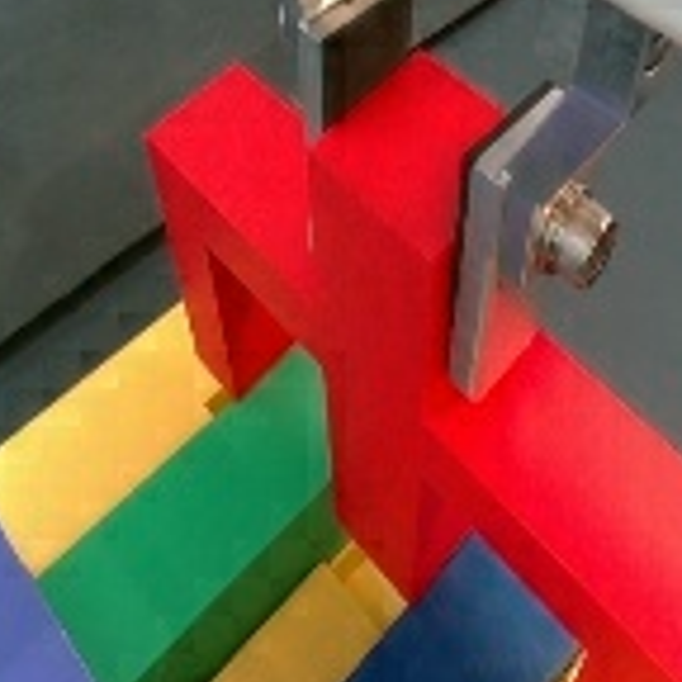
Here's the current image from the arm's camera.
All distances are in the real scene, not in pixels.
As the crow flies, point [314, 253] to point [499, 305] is 0.042 meters.
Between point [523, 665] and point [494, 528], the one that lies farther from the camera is point [523, 665].
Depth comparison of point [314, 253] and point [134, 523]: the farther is point [134, 523].
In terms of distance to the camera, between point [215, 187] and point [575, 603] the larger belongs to point [215, 187].
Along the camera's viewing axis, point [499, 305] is 0.129 meters out.
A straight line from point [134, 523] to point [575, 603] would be 0.125 meters long.
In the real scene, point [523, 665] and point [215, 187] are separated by 0.121 meters, point to point.
